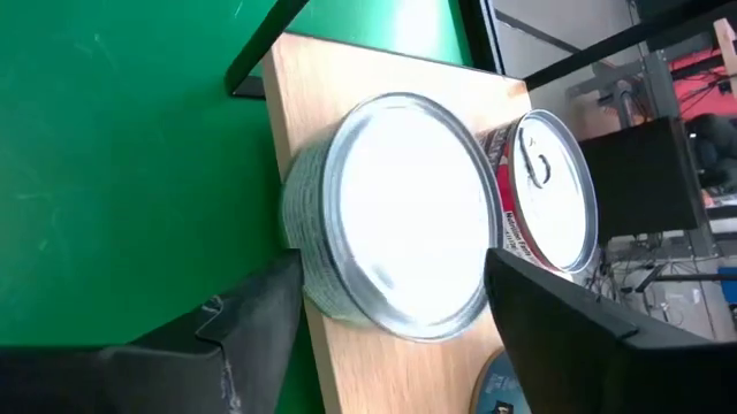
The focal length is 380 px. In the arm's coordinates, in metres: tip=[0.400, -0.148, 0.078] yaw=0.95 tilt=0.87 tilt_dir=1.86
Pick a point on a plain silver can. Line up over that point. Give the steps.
Plain silver can: pixel (397, 219)
Going straight down, the gripper lands at: (387, 269)
Gap right in the image ≈ 0.004 m
Gap up in the image ≈ 0.017 m
Image right, in the arm's axes = (cos(yaw), sin(yaw)) = (cos(0.95), sin(0.95)) = (0.582, 0.813)
Image up, in the arm's axes = (-sin(yaw), cos(yaw)) = (-0.813, 0.582)
Move = gap right × image right + gap up × image up = 0.004 × (0.582, 0.813) + 0.017 × (-0.813, 0.582) = (-0.011, 0.013) m
Goal = tip + move = (0.400, -0.148) + (-0.011, 0.013) = (0.389, -0.135) m
Distance to move = √((-0.011)² + 0.013²) = 0.017 m
Lined up to begin with (within 0.02 m)? 0.017 < 0.02, so yes
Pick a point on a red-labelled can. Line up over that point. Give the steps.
Red-labelled can: pixel (547, 196)
Going straight down, the gripper lands at: (387, 269)
Gap right in the image ≈ 0.105 m
Gap up in the image ≈ 0.043 m
Image right, in the arm's axes = (cos(yaw), sin(yaw)) = (cos(0.95), sin(0.95)) = (0.582, 0.813)
Image up, in the arm's axes = (-sin(yaw), cos(yaw)) = (-0.813, 0.582)
Move = gap right × image right + gap up × image up = 0.105 × (0.582, 0.813) + 0.043 × (-0.813, 0.582) = (0.026, 0.110) m
Goal = tip + move = (0.400, -0.148) + (0.026, 0.110) = (0.426, -0.038) m
Distance to move = √(0.026² + 0.110²) = 0.113 m
Lined up to begin with (within 0.02 m)? 0.113 ≥ 0.02, so no
